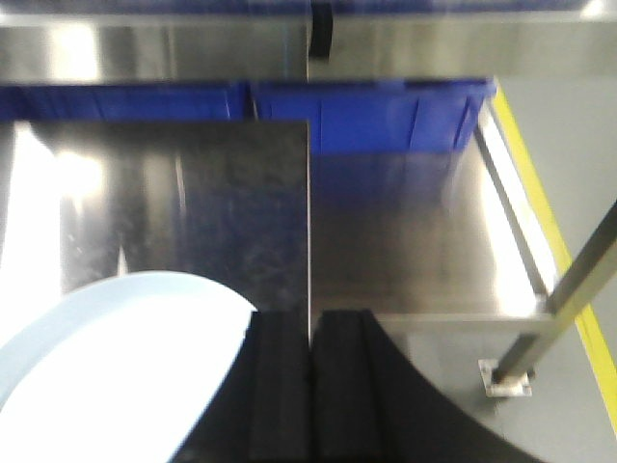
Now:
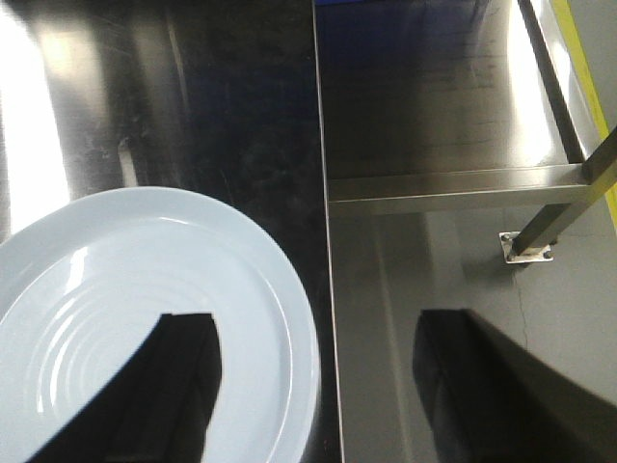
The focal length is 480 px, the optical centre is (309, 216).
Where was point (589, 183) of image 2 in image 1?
[554, 313]
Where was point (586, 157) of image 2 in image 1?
[550, 291]
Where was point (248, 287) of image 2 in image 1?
hidden
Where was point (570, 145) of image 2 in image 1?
[535, 280]
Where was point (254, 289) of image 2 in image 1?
hidden
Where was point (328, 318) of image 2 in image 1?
hidden
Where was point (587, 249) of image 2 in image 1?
[570, 387]
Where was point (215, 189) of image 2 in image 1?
[220, 279]
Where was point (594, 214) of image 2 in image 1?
[574, 353]
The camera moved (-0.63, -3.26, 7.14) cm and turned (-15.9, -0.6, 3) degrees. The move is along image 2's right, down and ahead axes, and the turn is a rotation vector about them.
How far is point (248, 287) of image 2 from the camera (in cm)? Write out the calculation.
In image 1: hidden, so can't triangulate
Estimated depth: about 25.1 cm
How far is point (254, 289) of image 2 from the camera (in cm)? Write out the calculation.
In image 1: hidden, so can't triangulate
Estimated depth: about 25.0 cm
